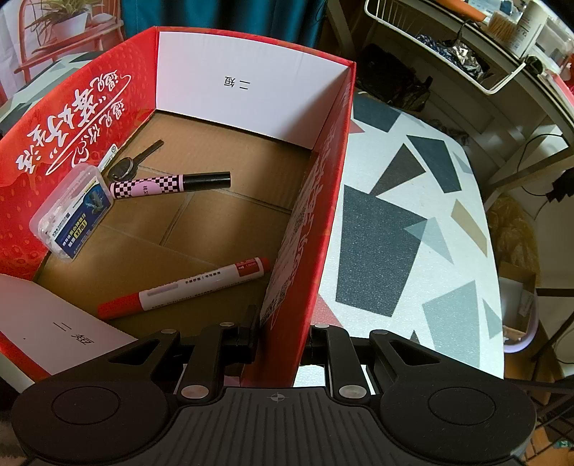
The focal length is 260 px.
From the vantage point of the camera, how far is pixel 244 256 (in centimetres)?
21.6

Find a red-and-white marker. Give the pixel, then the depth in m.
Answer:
(187, 287), 0.185 m

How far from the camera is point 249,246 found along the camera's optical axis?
0.722 ft

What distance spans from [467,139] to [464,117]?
118 mm

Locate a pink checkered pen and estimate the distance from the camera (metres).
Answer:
(169, 183), 0.230 metres

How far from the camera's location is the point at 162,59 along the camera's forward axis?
0.221 metres

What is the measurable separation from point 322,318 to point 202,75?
277mm

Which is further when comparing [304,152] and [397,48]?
[397,48]

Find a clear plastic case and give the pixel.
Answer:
(72,212)

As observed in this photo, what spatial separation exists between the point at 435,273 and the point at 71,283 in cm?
36.0

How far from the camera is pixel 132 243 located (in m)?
0.203

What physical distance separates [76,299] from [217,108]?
24.5 cm

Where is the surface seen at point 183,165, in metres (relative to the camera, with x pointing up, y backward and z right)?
(0.084, -0.250, -0.096)

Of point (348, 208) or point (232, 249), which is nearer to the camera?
point (232, 249)

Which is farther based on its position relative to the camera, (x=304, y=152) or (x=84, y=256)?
(x=304, y=152)

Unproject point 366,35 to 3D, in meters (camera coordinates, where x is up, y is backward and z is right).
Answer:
(0.916, -0.820, 0.384)

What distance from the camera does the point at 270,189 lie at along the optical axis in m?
0.253

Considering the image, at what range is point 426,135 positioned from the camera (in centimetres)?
40.3

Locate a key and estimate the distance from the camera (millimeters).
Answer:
(133, 163), 234 millimeters

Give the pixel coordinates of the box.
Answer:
(312, 229)

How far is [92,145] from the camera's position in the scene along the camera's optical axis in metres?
0.188

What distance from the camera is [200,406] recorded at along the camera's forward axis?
51 millimetres
